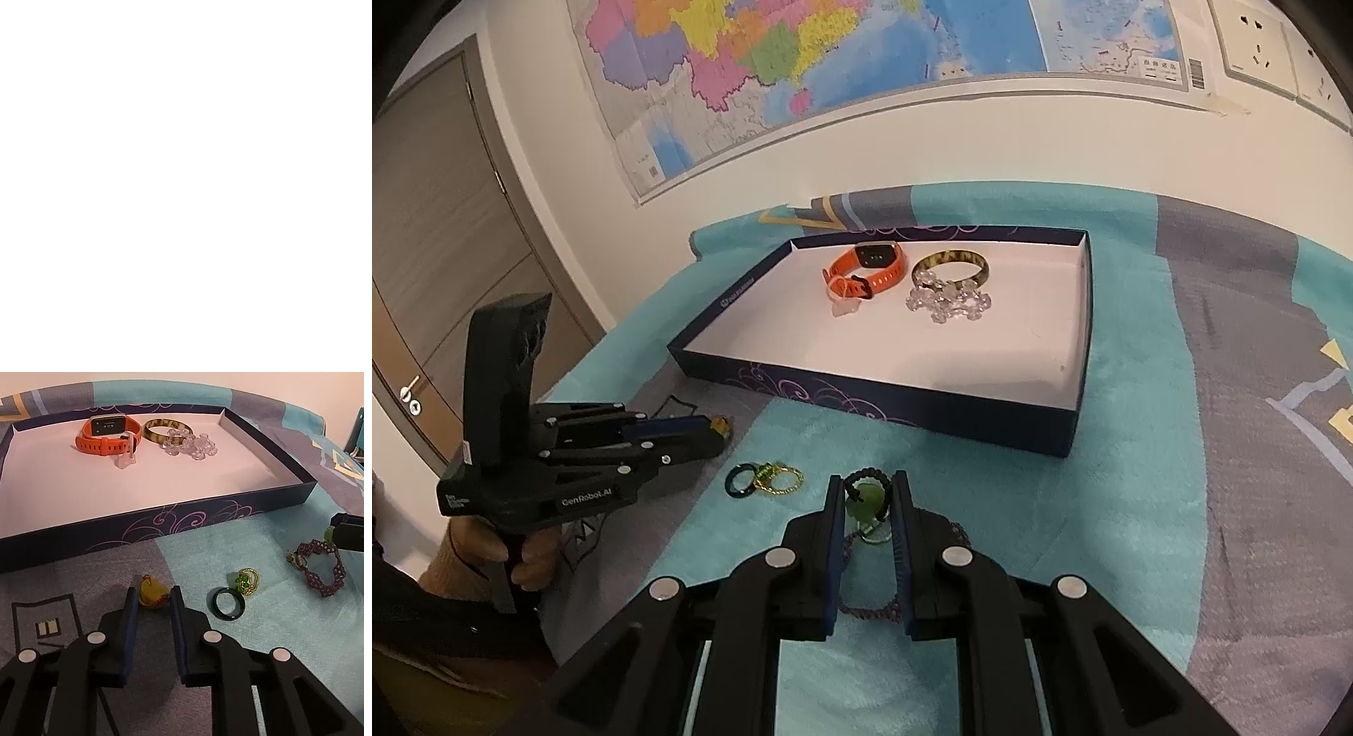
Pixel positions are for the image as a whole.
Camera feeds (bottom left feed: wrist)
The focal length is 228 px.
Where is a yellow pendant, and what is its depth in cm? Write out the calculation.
Pixel: (153, 598)
Opposite edges: (145, 606), (159, 580)
Apparent size = sqrt((159 - 145)**2 + (606 - 580)**2) = 30 px
Real size ~ 1.7 cm
Depth = focal length * real size / apparent size = 228 * 1.7 / 30 = 12.9 cm
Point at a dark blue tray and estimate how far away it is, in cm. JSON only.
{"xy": [62, 543], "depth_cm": 12.7}
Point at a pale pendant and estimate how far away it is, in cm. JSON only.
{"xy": [126, 462], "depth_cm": 20.8}
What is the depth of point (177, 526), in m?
0.156
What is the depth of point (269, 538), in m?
0.172
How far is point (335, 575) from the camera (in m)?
0.146
